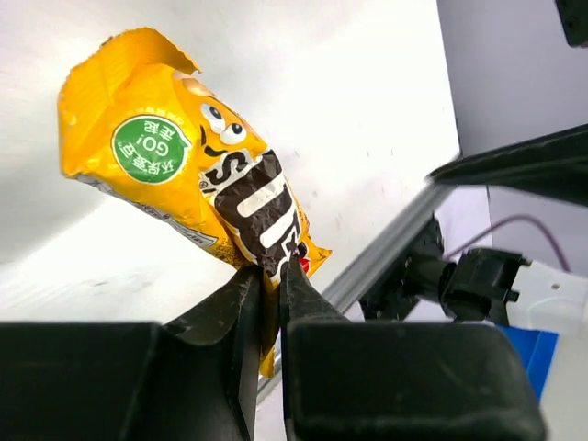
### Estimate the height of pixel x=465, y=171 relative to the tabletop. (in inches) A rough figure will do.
It's 9 inches up.

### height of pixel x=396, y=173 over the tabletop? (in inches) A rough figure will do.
It's 0 inches up.

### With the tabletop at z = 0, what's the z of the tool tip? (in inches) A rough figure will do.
The drop is 6 inches.

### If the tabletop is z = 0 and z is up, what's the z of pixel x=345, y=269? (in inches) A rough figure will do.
Its height is 0 inches.

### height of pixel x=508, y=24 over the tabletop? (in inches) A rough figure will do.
It's 3 inches up.

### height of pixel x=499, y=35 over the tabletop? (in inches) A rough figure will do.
Its height is 2 inches.

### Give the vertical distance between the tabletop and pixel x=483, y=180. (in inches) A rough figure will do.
Its height is 9 inches.

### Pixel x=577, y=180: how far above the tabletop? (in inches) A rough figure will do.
Its height is 10 inches.

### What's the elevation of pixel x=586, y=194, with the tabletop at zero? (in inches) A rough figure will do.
It's 10 inches up.

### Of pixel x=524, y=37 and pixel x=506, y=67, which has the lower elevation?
Pixel x=506, y=67 is lower.

